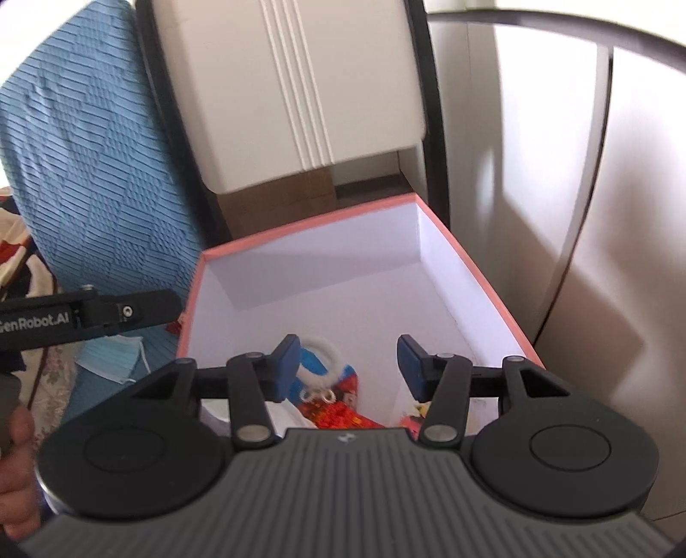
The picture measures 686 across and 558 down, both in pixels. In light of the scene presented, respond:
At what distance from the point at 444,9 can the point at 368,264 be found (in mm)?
523

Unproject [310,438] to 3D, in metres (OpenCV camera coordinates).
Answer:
(-0.008, 0.034, 0.054)

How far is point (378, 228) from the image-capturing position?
42.4 centimetres

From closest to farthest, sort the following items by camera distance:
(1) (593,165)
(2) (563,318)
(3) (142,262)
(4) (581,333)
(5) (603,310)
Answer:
(1) (593,165)
(5) (603,310)
(4) (581,333)
(2) (563,318)
(3) (142,262)

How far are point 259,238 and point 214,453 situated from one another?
14.48 inches

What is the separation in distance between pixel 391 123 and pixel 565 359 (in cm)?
40.0

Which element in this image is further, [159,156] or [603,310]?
[159,156]

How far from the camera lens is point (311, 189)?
886 millimetres

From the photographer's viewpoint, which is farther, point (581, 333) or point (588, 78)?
point (581, 333)

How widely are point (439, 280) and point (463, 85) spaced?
37.9cm

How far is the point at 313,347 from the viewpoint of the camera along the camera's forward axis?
1.066ft

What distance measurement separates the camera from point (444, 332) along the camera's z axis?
371mm

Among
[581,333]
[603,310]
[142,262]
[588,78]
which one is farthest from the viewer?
[142,262]

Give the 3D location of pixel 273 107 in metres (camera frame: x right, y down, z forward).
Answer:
(-0.090, -0.185, 0.333)

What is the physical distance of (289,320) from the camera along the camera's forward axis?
43.3 cm

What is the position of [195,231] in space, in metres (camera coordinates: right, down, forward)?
(-0.210, -0.044, 0.394)

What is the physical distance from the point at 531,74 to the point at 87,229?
2.182 feet

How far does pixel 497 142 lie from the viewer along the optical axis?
441 millimetres

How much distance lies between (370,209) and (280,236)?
0.122 metres

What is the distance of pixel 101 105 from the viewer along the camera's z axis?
279 mm

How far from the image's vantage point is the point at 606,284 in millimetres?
257

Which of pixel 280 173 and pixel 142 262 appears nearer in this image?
pixel 280 173

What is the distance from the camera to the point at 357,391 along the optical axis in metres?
0.316
